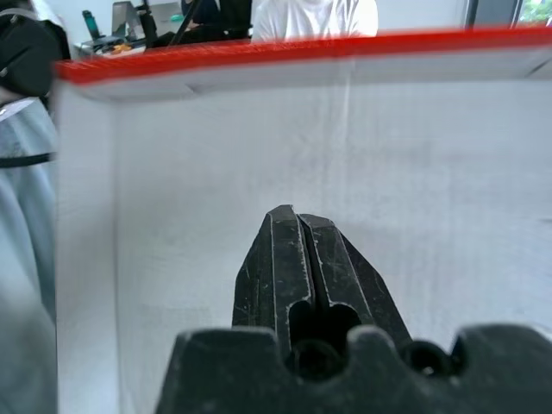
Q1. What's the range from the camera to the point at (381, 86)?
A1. About 4.8 inches.

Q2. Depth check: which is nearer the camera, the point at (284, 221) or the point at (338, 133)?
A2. The point at (284, 221).

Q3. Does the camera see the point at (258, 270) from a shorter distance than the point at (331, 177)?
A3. Yes.

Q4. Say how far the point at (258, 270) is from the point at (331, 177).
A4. About 2.5 inches.

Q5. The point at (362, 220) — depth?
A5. About 4.9 inches.

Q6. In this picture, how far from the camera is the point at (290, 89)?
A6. About 5.0 inches.

